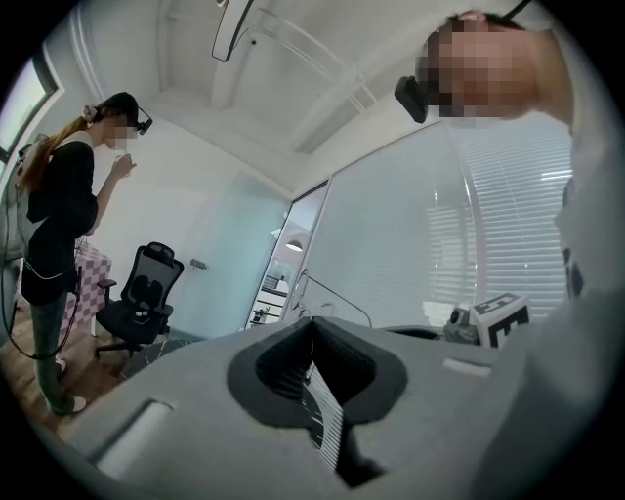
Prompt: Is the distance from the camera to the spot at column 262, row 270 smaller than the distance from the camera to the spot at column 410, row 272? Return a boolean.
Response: False

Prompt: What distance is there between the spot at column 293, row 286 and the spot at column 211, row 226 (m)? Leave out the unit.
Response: 1.32

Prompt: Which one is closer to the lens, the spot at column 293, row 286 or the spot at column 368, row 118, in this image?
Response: spot at column 293, row 286

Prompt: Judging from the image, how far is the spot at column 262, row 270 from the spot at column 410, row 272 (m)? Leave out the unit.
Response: 1.79

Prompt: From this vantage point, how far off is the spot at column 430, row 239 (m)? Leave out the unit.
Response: 0.54

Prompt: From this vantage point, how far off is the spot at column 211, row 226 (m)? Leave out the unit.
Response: 1.60

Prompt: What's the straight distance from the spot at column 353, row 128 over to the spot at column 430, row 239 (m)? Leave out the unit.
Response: 1.94

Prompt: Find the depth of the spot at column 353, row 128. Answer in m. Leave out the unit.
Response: 1.63

